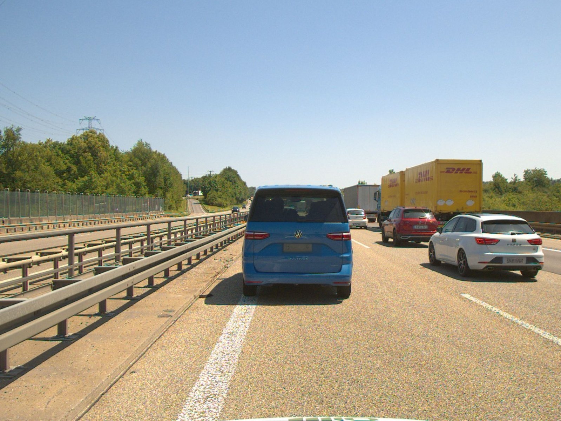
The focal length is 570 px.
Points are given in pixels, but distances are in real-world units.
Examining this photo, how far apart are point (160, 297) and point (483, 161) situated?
80.0 ft

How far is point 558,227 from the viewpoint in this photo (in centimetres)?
3193

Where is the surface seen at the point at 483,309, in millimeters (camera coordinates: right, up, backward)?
(3120, -1455, -8595)

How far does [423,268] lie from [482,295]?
4511mm

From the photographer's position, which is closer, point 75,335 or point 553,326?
point 75,335

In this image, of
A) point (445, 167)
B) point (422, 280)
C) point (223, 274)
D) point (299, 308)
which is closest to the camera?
point (299, 308)

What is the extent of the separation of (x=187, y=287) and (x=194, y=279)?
1147mm

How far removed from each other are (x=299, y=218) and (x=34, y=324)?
16.8ft

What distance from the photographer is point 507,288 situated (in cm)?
1092

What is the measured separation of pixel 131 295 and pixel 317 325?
323 cm

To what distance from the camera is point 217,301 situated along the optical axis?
30.5 feet

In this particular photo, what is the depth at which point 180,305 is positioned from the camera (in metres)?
8.40

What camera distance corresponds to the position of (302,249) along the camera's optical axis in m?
9.18

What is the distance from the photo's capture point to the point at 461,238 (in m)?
13.5

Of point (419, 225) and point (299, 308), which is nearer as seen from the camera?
point (299, 308)

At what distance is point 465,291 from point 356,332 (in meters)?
4.36

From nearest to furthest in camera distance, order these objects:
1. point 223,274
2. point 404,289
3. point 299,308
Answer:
1. point 299,308
2. point 404,289
3. point 223,274

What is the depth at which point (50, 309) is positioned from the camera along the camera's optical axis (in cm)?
504

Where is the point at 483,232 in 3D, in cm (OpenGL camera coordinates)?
(455, -46, -1255)

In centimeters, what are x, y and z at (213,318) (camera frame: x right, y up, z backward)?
(-92, -140, -774)

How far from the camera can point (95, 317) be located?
7351mm

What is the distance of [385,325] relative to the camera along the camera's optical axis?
7351 mm
